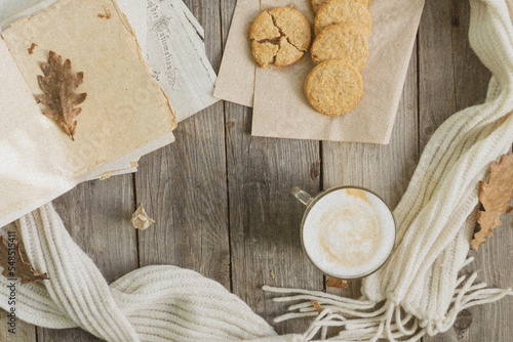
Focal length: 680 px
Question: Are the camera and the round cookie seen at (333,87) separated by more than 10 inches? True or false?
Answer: true

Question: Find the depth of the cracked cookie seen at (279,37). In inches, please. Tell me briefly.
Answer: Its depth is about 29.3 inches.

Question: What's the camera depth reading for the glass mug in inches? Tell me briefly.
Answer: It's roughly 28.1 inches from the lens.

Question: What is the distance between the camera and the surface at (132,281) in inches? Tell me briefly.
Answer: The depth is 30.2 inches.

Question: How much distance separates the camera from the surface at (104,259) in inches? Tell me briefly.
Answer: Depth: 30.5 inches.

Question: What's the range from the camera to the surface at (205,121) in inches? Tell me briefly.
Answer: It's about 30.0 inches away.

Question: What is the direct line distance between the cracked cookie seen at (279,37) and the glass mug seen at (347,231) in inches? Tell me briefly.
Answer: approx 8.8 inches

